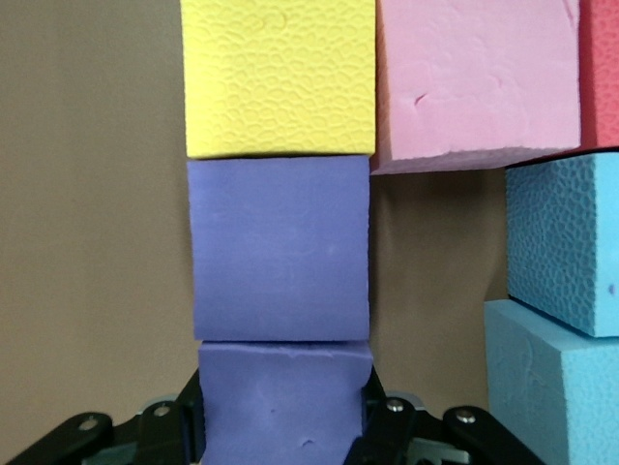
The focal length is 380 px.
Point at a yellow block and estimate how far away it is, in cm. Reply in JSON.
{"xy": [280, 70], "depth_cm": 11.5}
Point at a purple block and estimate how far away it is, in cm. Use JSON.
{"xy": [280, 223], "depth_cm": 11.9}
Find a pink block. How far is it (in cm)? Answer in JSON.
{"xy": [478, 75], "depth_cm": 11.6}
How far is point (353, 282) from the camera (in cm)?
12.1
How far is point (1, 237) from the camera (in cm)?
19.0
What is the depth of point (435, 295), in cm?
18.3
